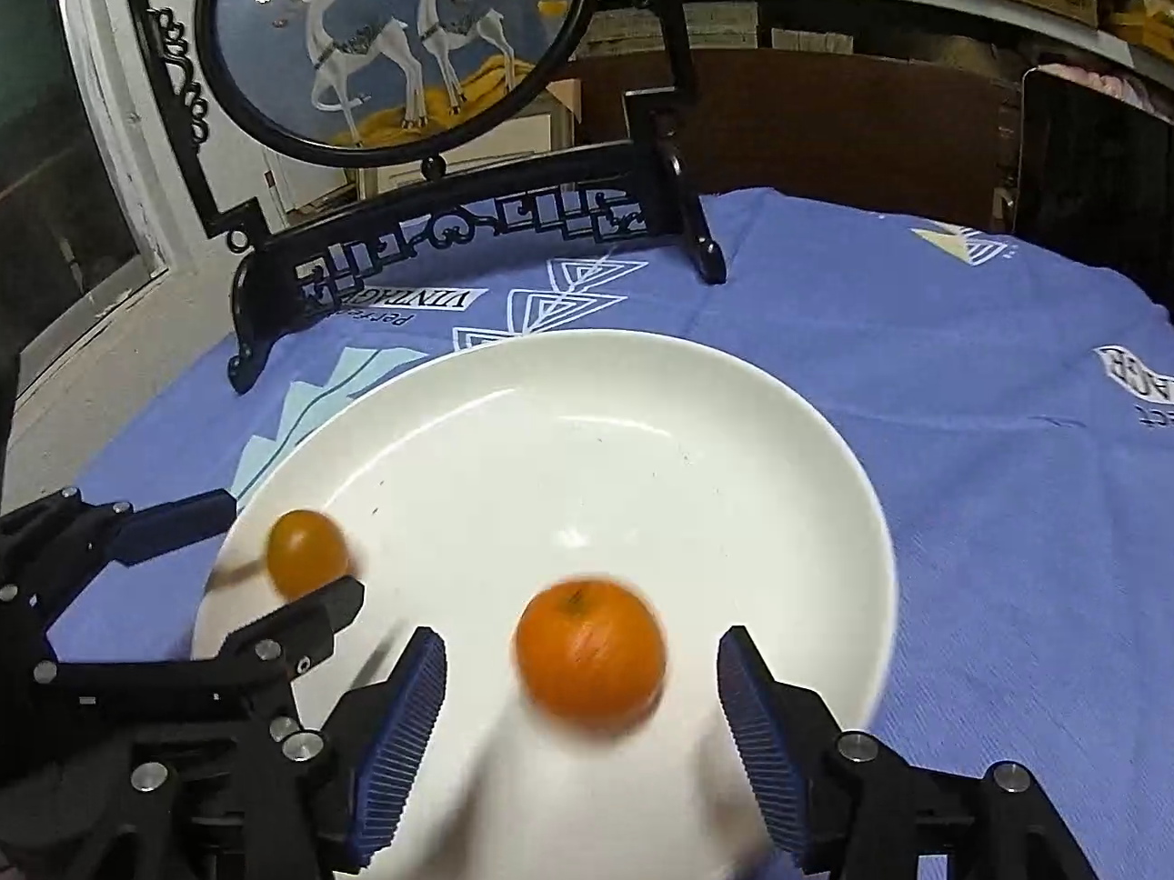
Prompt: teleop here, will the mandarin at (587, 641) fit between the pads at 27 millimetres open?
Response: no

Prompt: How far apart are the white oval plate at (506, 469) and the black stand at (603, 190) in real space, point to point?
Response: 266 millimetres

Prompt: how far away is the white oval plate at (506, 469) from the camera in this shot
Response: 246 millimetres

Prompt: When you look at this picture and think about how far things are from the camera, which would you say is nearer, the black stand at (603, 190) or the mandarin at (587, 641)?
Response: the mandarin

